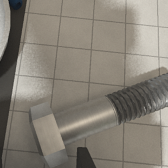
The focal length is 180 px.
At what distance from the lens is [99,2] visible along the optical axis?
0.147 m

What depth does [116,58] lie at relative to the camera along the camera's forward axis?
137 millimetres

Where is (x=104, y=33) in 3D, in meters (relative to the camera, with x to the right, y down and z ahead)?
(0.015, -0.038, 0.141)

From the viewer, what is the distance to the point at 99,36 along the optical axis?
140 mm

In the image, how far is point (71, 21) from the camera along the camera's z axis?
139mm

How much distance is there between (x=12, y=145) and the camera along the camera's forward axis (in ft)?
0.360

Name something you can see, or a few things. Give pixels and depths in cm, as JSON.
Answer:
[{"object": "bolt", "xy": [102, 114], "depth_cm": 9.9}]

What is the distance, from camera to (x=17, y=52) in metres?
0.126

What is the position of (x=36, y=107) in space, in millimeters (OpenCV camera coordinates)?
(-28, 13, 101)

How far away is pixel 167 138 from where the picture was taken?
5.08 inches

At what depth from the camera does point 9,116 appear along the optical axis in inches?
4.47
